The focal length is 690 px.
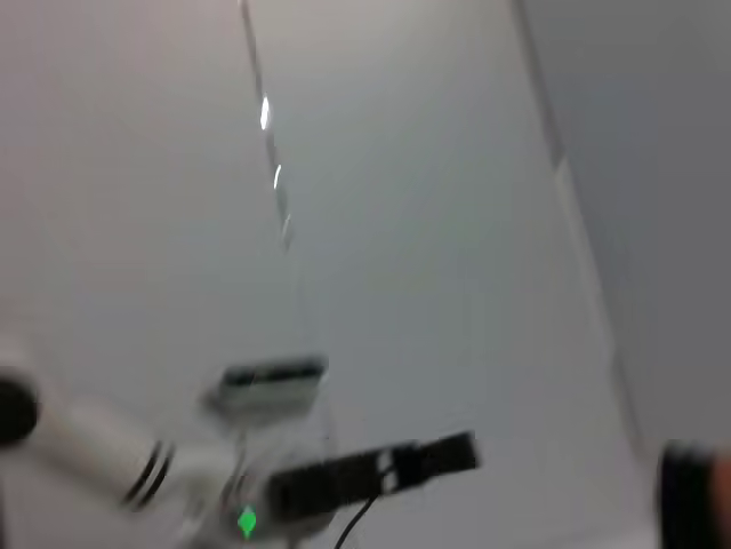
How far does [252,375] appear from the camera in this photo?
0.88 meters

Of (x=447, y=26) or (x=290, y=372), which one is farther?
(x=447, y=26)

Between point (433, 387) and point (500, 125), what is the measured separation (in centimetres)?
40.1

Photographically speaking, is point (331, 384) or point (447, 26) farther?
point (447, 26)

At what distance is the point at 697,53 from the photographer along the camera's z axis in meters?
0.70

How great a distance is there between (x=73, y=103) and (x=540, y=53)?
633 mm

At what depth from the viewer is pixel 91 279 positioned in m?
0.87

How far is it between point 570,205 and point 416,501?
0.46 m

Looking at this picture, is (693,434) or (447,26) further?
(447,26)

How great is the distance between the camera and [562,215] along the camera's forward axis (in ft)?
3.31

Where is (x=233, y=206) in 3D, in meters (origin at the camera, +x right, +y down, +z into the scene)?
(-0.188, -0.094, 0.930)

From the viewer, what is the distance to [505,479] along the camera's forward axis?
3.026 feet

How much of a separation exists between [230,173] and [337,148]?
15.3 centimetres

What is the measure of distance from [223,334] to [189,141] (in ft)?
0.87

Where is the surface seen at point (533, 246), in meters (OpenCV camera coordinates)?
(0.232, -0.043, 1.002)

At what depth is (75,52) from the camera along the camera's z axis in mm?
926

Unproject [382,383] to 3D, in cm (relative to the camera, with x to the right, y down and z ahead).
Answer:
(1.2, 14.3, 91.7)

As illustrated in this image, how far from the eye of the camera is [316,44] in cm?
99.5

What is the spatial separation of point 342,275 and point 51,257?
364mm

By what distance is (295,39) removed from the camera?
99.0 centimetres

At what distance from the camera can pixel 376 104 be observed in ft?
3.26
